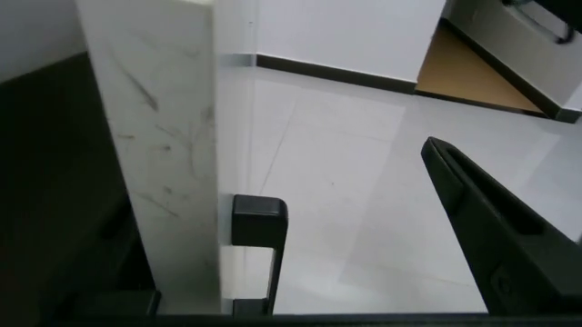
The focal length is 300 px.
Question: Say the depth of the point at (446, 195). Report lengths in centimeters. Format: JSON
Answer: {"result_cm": 10.4}

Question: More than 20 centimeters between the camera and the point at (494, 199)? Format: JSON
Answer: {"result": false}

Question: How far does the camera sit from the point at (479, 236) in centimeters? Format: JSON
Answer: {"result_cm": 8.9}

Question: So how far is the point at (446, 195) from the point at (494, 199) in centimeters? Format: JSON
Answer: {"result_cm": 1.6}

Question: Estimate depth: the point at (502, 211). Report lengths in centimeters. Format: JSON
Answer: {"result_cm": 8.7}

